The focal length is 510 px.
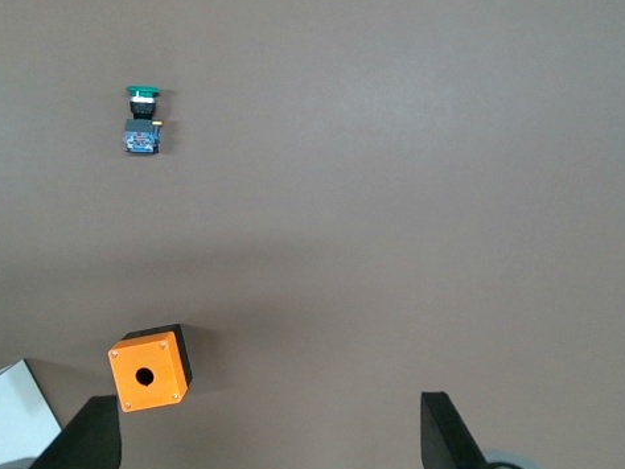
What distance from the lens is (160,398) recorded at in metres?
0.60

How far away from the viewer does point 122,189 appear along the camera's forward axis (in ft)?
2.07

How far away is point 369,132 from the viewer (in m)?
0.62

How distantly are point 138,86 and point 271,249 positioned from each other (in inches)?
9.88

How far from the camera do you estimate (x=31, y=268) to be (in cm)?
64.8

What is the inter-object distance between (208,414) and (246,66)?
44.8cm

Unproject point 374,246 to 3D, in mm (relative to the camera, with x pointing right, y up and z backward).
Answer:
(77, -14, -641)

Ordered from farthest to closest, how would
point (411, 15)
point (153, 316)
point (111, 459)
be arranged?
point (153, 316), point (411, 15), point (111, 459)

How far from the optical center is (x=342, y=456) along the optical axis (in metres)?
0.69

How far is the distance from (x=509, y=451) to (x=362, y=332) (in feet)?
0.83

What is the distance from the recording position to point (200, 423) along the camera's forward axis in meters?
0.68

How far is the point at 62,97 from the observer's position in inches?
24.18

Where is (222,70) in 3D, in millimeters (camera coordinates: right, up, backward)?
(-109, 198, -609)

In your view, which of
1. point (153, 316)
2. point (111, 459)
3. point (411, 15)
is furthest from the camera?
point (153, 316)

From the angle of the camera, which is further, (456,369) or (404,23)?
(456,369)

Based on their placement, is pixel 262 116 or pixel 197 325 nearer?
pixel 262 116

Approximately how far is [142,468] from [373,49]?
62.0 cm

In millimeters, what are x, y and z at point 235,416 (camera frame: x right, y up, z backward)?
(-101, -239, -678)

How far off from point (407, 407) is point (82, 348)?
430mm

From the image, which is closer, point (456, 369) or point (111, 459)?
point (111, 459)

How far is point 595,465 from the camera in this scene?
686 mm

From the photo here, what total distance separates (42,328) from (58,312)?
31mm

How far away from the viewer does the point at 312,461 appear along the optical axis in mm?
687
